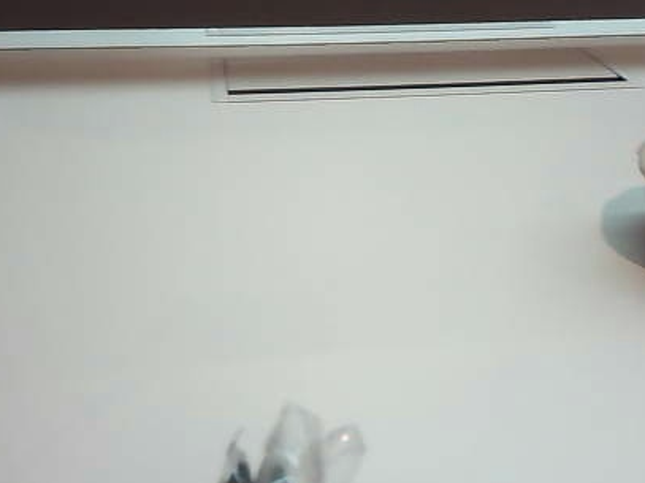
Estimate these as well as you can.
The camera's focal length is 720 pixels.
I'm checking: the point at 550,27 further than 200cm from the camera? Yes or no? No.
Checking: how far is the point at 591,124 from my camera right now? Answer in a sentence. The camera depth at the point at 591,124 is 58.5cm.
Depth of the point at 493,284 from the viewer? Answer in a sentence. The camera is separated from the point at 493,284 by 39.4cm.
How far does the camera sit from the point at 8,441? Answer in a sentence. The point at 8,441 appears at a camera distance of 29.7cm.
How far is the point at 168,301 from me, looking through this camera? Answer in a sentence. From the viewpoint of this photo, the point at 168,301 is 37.6cm away.
Give the depth of the point at 133,92 relative to the camera. Answer in a sentence. Seen from the camera, the point at 133,92 lies at a depth of 62.1cm.
